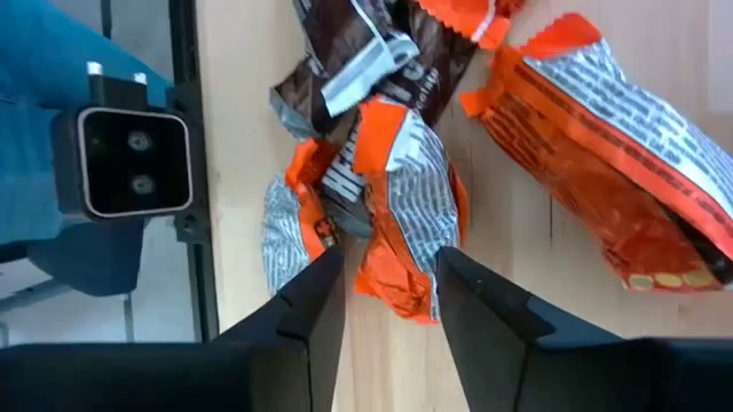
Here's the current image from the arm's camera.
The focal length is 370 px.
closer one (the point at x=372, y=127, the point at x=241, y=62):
the point at x=372, y=127
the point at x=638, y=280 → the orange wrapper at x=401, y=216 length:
0.059 metres
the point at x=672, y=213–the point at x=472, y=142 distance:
0.056 metres
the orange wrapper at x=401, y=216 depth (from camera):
0.104 metres
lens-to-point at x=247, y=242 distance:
0.171 metres
